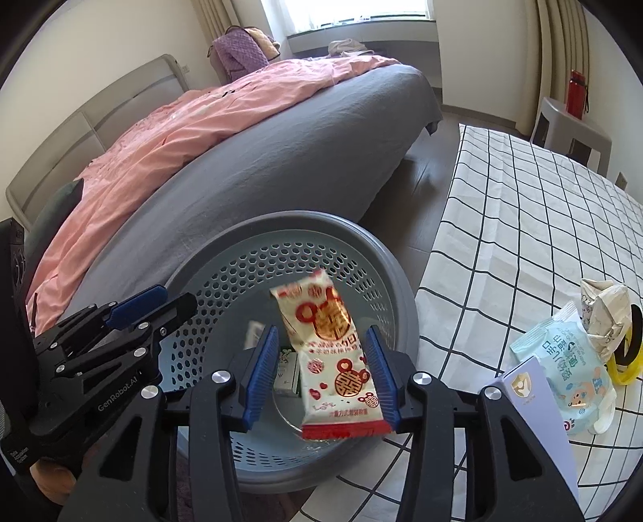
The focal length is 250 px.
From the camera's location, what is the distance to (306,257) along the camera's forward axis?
294 mm

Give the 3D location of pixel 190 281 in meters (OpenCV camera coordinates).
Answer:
(-0.154, 0.015, 0.261)

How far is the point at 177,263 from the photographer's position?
0.916 ft

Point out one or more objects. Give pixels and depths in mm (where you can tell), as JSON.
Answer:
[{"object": "pale box", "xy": [539, 406]}, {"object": "grey perforated trash basket", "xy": [377, 257], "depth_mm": 193}, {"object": "checked-cloth table", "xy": [522, 224], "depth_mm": 204}]

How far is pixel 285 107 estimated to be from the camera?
0.453m

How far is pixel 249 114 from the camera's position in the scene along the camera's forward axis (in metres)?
0.420

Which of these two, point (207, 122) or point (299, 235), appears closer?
point (299, 235)

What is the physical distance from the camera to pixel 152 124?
1194 millimetres

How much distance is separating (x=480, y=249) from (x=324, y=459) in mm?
213

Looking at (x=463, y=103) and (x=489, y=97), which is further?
(x=463, y=103)

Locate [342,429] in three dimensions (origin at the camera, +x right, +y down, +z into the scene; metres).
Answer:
(0.011, 0.083, 0.107)

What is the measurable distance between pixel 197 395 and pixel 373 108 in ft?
2.123

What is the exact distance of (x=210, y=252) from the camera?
10.54 inches

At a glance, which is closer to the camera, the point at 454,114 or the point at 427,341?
the point at 427,341

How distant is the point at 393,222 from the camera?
0.873m

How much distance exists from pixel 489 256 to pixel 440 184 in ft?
3.016

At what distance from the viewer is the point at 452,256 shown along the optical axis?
0.196 meters

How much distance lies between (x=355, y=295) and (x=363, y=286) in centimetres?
3.1
